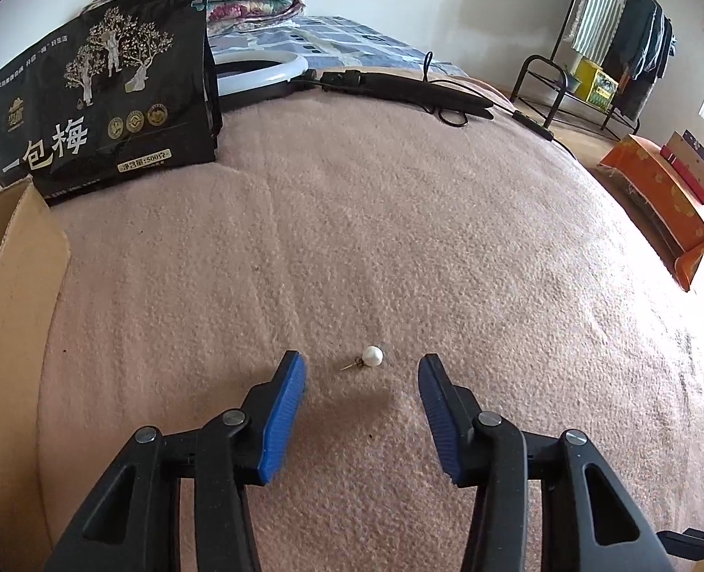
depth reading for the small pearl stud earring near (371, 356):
12.8 centimetres
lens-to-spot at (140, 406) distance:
10.4 centimetres
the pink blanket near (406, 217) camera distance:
18.6 centimetres
